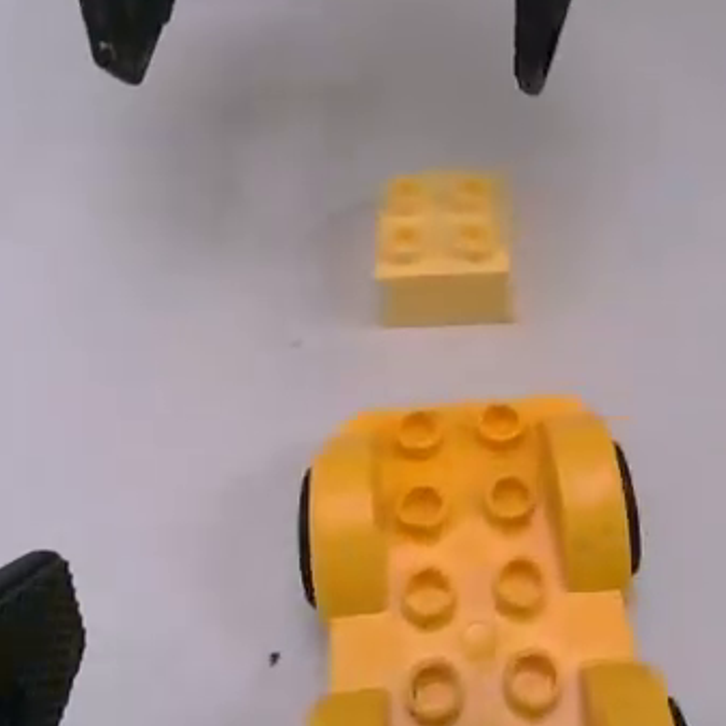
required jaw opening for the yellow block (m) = 0.033
